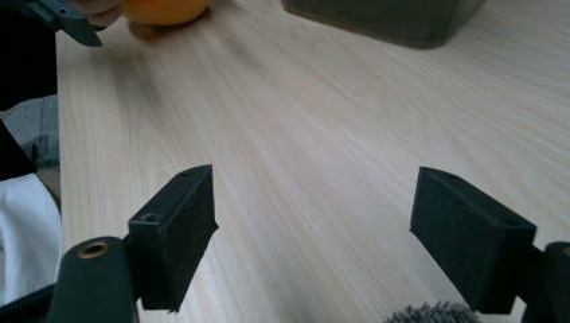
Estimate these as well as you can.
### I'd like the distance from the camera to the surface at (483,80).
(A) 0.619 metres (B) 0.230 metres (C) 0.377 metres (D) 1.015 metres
(B) 0.230 metres

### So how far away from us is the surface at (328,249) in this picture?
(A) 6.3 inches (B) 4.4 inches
(A) 6.3 inches

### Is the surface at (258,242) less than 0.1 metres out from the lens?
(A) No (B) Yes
(A) No

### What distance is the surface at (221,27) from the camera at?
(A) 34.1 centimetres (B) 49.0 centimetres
(A) 34.1 centimetres

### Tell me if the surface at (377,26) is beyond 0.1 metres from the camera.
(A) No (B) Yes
(B) Yes

